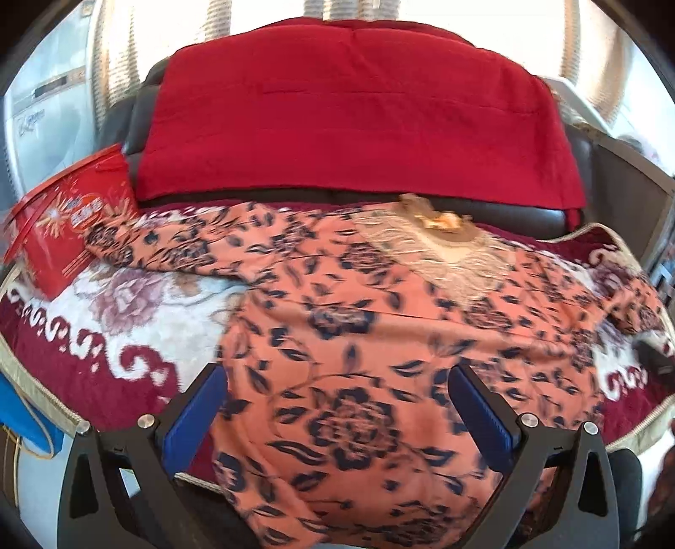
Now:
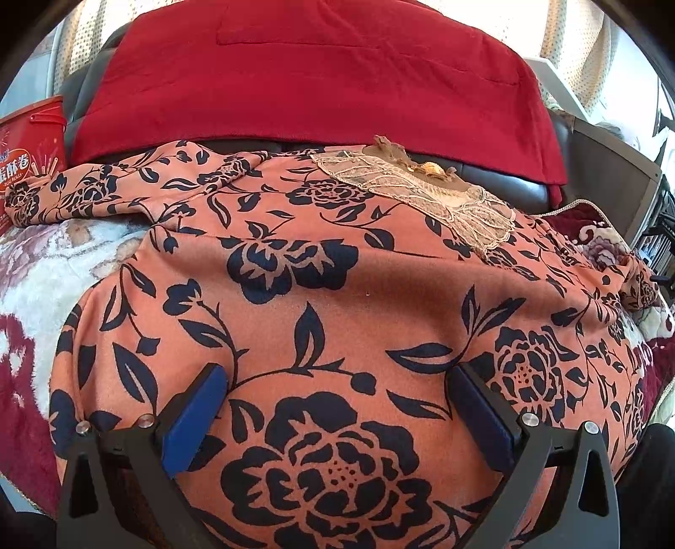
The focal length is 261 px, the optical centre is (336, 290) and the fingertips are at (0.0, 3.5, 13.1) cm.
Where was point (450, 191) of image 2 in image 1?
[458, 244]
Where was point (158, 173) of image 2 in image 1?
[240, 239]
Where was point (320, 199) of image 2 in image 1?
[359, 265]
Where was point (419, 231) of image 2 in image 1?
[420, 294]
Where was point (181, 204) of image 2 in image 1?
[267, 271]
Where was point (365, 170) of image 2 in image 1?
[391, 234]
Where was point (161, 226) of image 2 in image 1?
[258, 289]
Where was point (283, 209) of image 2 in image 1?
[334, 273]
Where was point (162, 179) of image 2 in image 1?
[244, 244]
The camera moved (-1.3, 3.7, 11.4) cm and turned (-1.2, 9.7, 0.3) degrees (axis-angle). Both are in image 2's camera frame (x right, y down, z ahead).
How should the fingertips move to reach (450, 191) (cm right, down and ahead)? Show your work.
In image 1: (458, 244)
Lens distortion: too large to triangulate
Depth by eye: about 26.2 cm
Right of the camera: about 13.0 cm
Down from the camera: about -11.2 cm
Offset = (right, down, depth) - fingertips = (13.0, -11.2, 26.2) - (0.0, 3.5, 13.1) = (13.0, -14.7, 13.1) cm
Between the fingers? no
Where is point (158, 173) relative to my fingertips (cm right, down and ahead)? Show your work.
In image 1: (240, 239)
Lens distortion: too large to triangulate
Depth by eye: about 18.5 cm
Right of the camera: about -16.8 cm
Down from the camera: about -11.0 cm
Offset = (right, down, depth) - fingertips = (-16.8, -11.0, 18.5) - (0.0, 3.5, 13.1) = (-16.8, -14.5, 5.4) cm
Between the fingers? no
